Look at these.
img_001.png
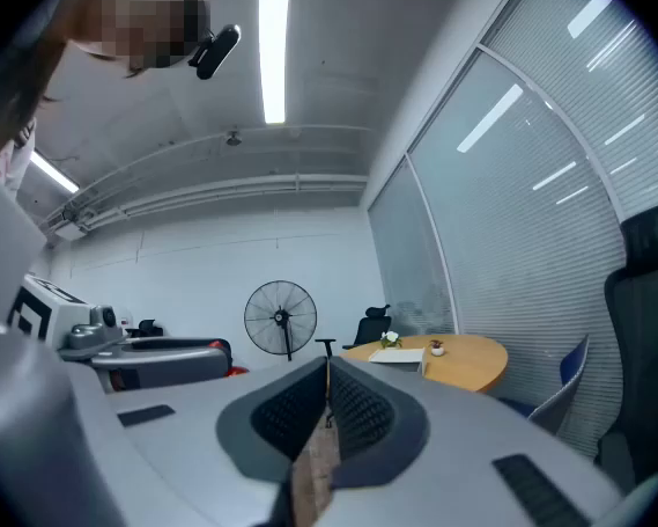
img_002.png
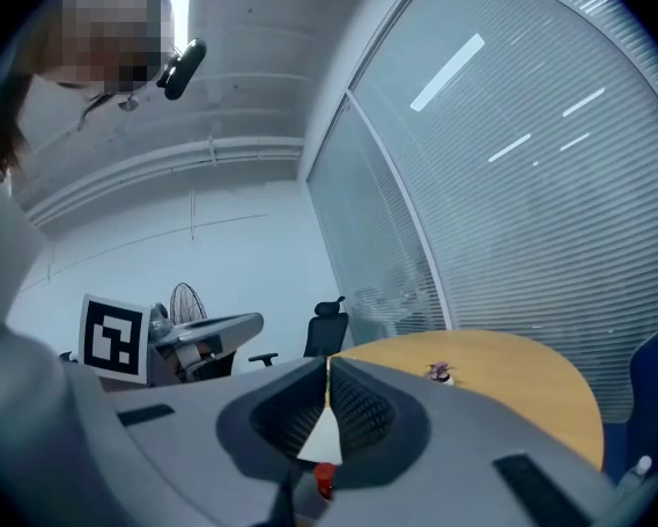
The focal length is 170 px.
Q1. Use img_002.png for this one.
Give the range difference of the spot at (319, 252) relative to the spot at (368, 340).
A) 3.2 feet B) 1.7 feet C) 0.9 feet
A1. B

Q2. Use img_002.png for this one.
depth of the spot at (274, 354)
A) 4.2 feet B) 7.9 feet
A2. A

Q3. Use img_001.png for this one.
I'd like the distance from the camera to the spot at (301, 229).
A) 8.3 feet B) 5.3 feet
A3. A

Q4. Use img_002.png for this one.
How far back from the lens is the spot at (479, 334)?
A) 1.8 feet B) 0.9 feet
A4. A

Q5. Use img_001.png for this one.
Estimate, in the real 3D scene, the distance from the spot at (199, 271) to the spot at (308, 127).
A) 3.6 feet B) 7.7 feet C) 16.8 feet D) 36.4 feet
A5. B

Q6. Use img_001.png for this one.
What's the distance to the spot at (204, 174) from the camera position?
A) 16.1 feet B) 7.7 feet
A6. B

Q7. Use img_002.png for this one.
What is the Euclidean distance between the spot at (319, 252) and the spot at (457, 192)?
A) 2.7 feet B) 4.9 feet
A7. B

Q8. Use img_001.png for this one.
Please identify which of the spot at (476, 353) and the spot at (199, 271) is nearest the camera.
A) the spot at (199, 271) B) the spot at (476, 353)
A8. B

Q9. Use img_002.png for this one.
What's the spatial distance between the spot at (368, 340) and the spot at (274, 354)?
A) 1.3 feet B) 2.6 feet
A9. B

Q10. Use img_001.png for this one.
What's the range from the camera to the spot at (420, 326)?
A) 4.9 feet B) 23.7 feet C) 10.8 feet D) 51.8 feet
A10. A

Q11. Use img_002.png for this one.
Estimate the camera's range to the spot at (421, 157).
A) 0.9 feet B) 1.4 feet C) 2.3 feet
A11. C

